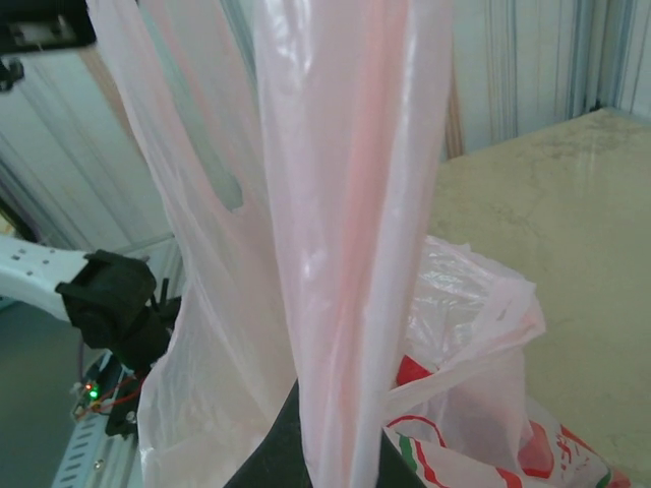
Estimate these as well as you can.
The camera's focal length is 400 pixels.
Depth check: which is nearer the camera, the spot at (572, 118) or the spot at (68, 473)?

the spot at (68, 473)

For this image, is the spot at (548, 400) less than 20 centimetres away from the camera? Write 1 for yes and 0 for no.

0

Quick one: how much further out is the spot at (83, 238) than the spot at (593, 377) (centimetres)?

approx. 42.5 centimetres

